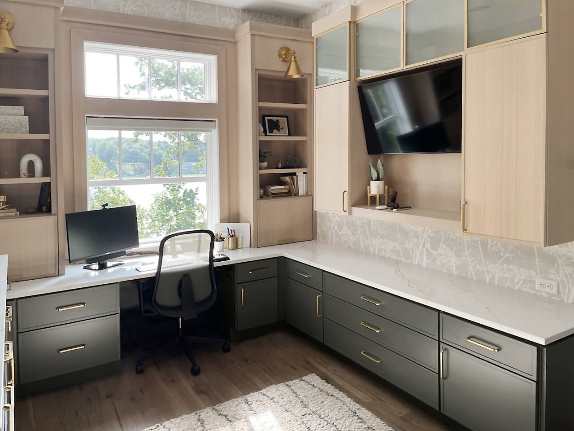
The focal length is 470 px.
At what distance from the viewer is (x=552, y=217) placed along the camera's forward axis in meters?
2.15

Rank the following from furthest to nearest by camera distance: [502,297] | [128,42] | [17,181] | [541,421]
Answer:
[128,42], [17,181], [502,297], [541,421]

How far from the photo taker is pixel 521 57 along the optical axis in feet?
7.05

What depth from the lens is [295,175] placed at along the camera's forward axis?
4234mm

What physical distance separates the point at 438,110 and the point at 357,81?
2.49ft

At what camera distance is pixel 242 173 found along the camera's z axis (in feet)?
13.3

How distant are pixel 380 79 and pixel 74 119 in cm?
220

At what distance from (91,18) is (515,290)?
10.9ft

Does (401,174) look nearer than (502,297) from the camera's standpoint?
No

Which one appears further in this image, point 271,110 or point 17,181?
point 271,110

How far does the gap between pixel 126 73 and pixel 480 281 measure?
9.71 feet

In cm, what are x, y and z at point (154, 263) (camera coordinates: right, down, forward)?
(-97, 35, 345)

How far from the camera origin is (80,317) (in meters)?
2.95

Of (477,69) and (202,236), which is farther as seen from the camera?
(202,236)

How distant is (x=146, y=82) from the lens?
3.74m

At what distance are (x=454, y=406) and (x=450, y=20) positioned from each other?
6.66 ft

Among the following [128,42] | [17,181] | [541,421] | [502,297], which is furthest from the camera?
[128,42]

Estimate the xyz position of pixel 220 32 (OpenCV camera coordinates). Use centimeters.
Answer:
(-55, -152, 391)

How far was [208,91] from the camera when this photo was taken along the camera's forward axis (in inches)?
157

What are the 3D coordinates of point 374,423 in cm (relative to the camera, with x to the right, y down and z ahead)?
(48, 113, 255)

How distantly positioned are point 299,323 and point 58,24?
8.66 feet

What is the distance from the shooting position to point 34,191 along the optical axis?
10.8 ft

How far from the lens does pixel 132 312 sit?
381 cm
